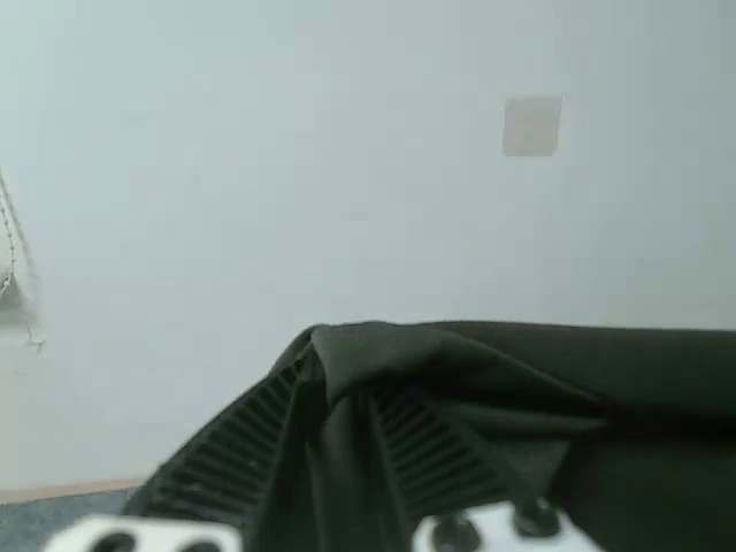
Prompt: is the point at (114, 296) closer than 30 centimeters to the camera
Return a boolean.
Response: False

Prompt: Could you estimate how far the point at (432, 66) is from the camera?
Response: 51.7 centimeters

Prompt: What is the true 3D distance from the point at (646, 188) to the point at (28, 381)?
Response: 69.8 centimeters

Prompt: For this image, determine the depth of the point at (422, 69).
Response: 51.7 centimeters

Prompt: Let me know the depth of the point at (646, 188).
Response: 56.9 centimeters

